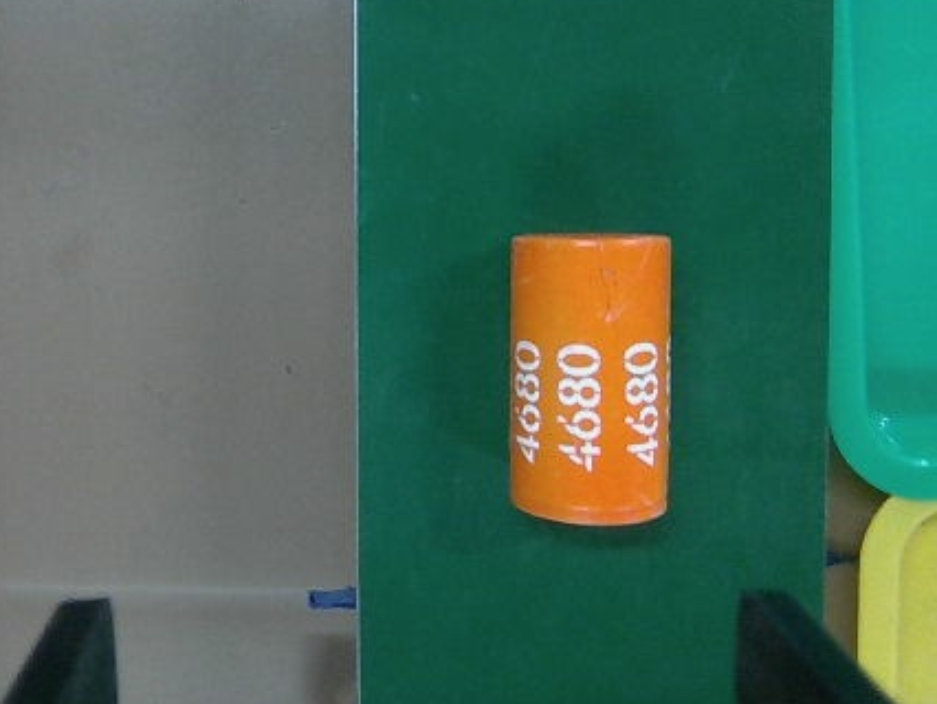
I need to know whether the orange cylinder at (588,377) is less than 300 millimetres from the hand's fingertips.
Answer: Yes
